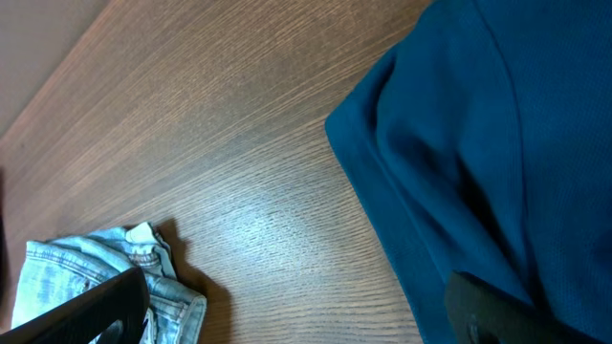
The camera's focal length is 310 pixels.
> Estimate how much forward motion is left before the fingertips draw level with the denim.
a: 26 centimeters
b: 16 centimeters
b
> How far is the denim laterally from where the fingertips are?
a: right by 23 centimeters
b: left by 23 centimeters
b
> what correction lines the end effector up with the navy shirt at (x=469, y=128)? horizontal and vertical
a: right by 7 centimeters, up by 3 centimeters
b: right by 7 centimeters, down by 3 centimeters
c: left by 7 centimeters, up by 3 centimeters
d: left by 7 centimeters, down by 3 centimeters
a
